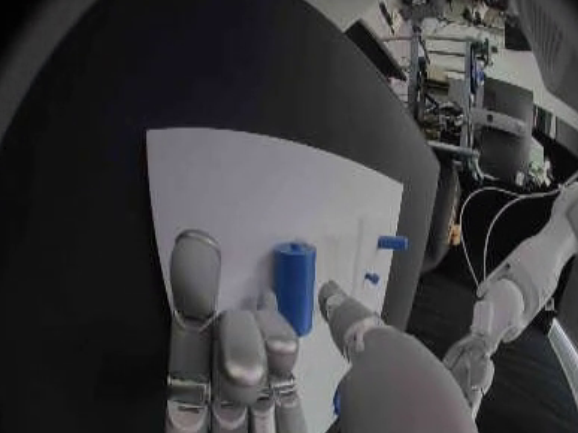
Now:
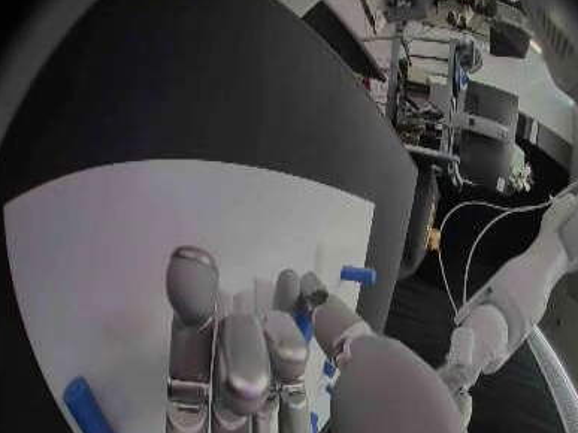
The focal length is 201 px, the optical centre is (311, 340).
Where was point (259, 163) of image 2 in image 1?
[325, 140]
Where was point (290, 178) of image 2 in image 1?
[345, 155]
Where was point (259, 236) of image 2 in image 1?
[325, 193]
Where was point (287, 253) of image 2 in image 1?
[342, 211]
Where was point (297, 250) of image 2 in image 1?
[349, 211]
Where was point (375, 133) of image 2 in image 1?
[403, 126]
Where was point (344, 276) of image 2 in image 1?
[381, 245]
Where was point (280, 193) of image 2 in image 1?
[339, 164]
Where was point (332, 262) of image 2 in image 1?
[371, 228]
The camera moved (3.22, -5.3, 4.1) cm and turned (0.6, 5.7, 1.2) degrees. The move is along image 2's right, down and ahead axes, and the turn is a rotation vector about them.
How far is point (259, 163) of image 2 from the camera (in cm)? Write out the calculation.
Match in image 1: (325, 140)
Lens distortion: too large to triangulate
Depth by eye ≈ 12.0 cm
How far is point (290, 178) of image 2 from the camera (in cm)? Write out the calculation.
Match in image 1: (345, 155)
Lens distortion: too large to triangulate
Depth by eye ≈ 14.2 cm
